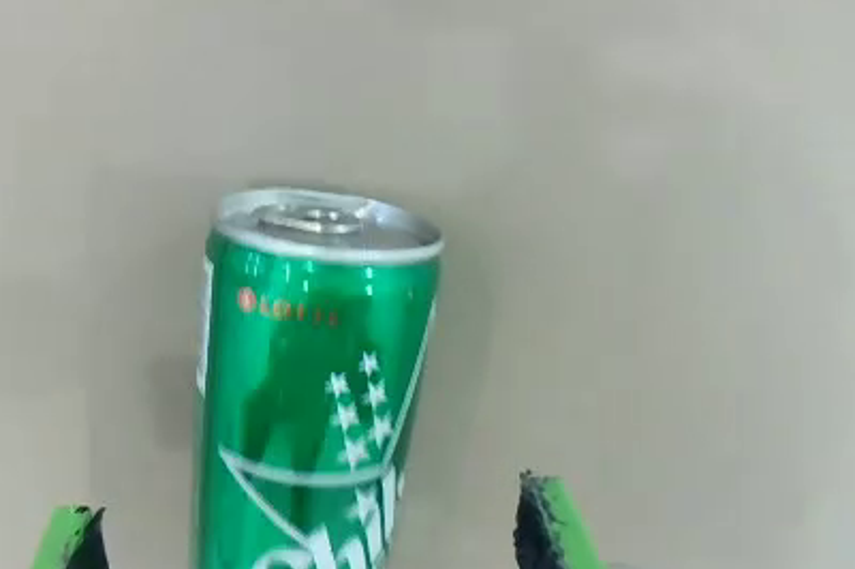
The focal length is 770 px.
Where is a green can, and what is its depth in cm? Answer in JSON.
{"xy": [321, 281], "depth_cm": 14.3}
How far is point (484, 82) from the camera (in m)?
0.182
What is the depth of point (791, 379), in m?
0.204
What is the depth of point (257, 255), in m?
0.145
